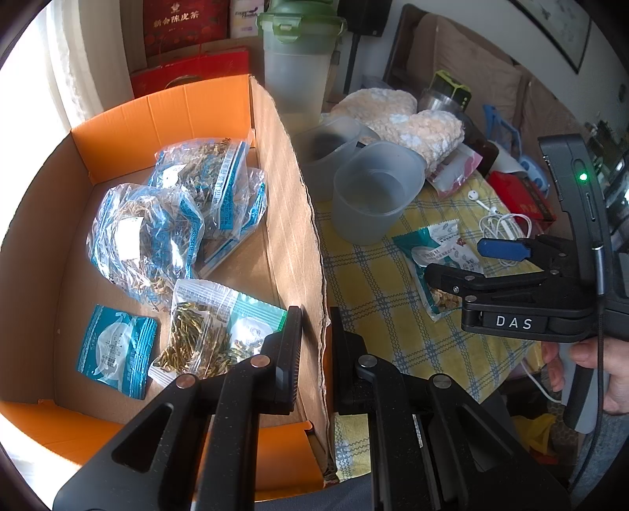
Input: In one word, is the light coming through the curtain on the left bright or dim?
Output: Bright
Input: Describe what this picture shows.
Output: Black gripper jaws reach toward an open orange and brown cardboard box holding several plastic packets, next to a cluttered table with a checked cloth where a person's hand holds another black gripper device.
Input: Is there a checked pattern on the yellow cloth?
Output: Yes, the yellow cloth has a checked pattern.
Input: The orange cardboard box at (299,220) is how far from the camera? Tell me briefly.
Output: Close to 112 mm.
